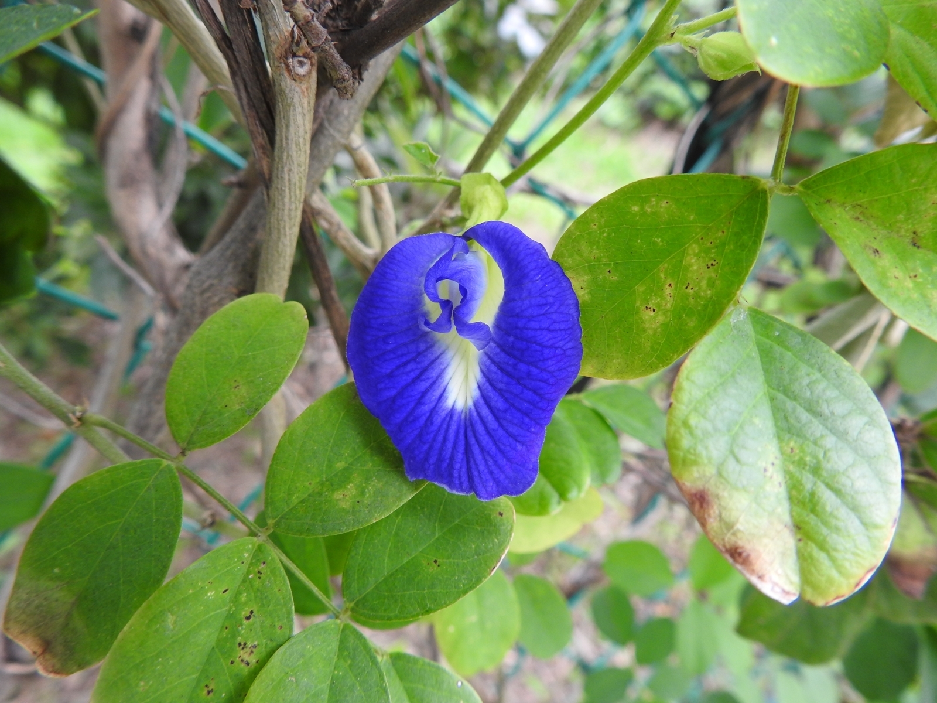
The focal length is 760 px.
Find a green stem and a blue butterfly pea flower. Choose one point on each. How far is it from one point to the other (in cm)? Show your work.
Green stem: pixel (256, 533), depth ≈ 12.6 cm
Blue butterfly pea flower: pixel (466, 354), depth ≈ 12.0 cm
Gap across the image ≈ 4.6 cm
Depth gap = 12.6 - 12.0 = 0.6 cm
Straight-line distance = sqrt(gap across the image^2 + depth gap^2) = sqrt(4.6^2 + 0.6^2) = 4.6 cm
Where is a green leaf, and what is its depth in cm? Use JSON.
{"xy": [785, 457], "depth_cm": 11.4}
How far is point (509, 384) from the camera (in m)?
0.114
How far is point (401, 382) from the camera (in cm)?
11.6
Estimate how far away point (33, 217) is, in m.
0.177
